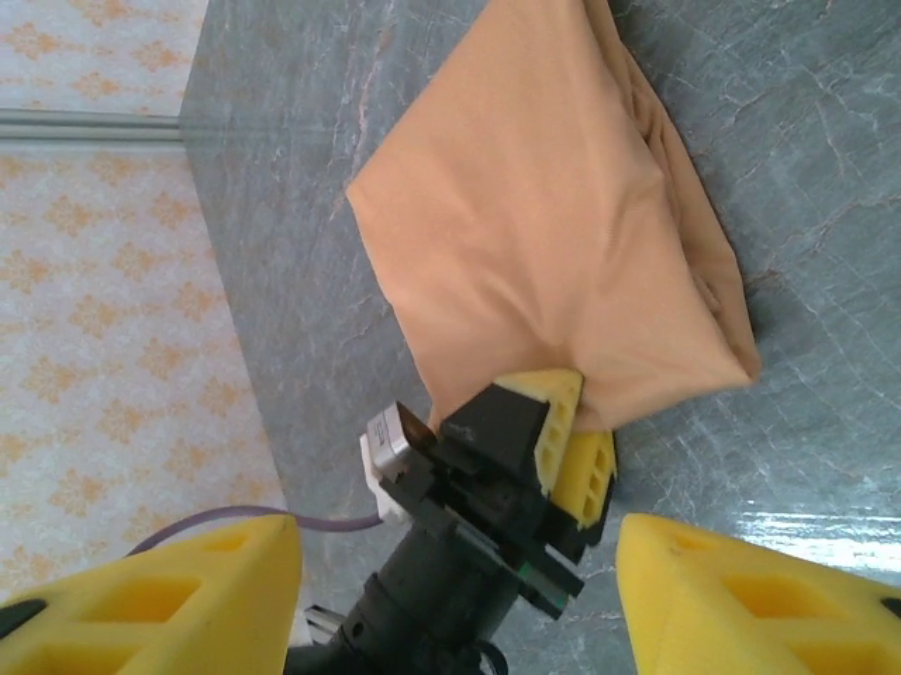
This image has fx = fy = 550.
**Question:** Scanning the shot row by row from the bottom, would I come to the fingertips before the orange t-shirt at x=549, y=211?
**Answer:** Yes.

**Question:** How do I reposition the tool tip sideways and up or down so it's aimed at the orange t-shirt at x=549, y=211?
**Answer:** Translate 0.042 m to the right and 0.013 m up.

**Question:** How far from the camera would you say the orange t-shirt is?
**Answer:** 0.251 m.

